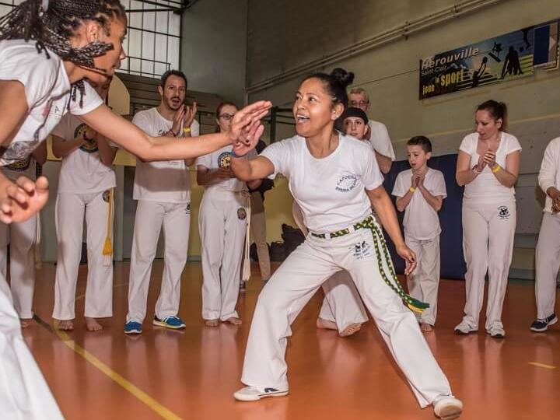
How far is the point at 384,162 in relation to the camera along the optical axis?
5869mm

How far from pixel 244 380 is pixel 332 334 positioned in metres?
2.12

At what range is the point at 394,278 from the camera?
3204 millimetres

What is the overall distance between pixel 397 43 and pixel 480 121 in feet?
26.8

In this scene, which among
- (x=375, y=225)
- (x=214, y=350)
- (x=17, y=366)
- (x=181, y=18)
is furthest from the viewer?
(x=181, y=18)

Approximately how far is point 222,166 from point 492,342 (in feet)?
9.21

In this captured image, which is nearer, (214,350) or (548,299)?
(214,350)

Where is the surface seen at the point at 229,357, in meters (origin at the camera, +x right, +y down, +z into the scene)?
(-0.36, 1.04, 4.15)

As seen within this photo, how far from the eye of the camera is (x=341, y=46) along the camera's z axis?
14.4 metres

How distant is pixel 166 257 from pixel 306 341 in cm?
143

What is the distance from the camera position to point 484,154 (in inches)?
212

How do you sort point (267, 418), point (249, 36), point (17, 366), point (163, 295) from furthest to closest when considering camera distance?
1. point (249, 36)
2. point (163, 295)
3. point (267, 418)
4. point (17, 366)

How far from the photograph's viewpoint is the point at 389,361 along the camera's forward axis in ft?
13.8

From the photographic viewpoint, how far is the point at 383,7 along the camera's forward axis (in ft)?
43.6

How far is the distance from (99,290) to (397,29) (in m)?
10.0

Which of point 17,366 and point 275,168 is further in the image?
point 275,168

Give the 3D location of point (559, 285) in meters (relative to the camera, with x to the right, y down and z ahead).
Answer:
(4.40, 1.20, 9.55)

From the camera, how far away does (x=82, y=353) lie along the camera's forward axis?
13.3 ft

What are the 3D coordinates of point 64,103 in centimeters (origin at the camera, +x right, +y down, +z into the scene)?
(-81, -40, 217)

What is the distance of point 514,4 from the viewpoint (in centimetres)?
1061

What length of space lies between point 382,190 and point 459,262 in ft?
24.6

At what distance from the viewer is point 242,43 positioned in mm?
18291
